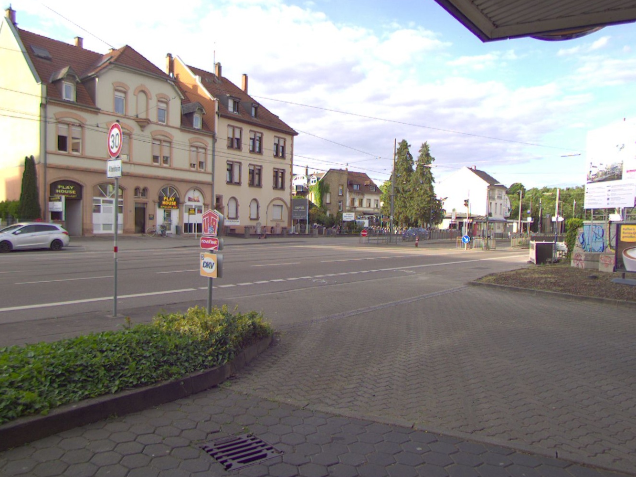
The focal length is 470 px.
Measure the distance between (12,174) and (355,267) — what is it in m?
28.8

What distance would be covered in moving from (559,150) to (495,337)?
4725 cm

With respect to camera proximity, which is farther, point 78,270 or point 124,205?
point 124,205

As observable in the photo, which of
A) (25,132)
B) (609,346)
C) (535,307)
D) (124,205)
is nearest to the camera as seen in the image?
(609,346)

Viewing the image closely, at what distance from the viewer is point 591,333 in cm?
735

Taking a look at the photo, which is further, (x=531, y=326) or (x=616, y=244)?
(x=616, y=244)

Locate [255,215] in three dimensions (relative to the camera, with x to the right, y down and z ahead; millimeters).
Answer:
(-6641, -2328, 49207)

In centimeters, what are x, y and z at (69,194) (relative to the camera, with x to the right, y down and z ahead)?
(-1825, -315, 3300)

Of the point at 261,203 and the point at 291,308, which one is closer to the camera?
the point at 291,308

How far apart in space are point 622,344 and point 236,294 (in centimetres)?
766

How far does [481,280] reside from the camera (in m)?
14.0

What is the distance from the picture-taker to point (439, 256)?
2637 cm

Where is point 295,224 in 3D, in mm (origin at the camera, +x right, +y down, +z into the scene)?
(-3017, -1684, 60462)

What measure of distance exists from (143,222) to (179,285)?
93.2 feet

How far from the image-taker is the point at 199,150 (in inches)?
1687

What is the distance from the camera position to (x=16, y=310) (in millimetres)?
8375

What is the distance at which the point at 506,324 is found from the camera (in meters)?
8.24

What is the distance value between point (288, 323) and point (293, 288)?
4599 mm

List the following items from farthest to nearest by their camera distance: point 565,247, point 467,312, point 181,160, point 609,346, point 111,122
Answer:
point 181,160, point 565,247, point 467,312, point 111,122, point 609,346

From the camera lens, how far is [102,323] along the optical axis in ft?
23.7

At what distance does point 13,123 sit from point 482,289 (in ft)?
114

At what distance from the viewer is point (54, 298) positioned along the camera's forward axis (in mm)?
9690

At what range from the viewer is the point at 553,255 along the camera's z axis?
2306 cm
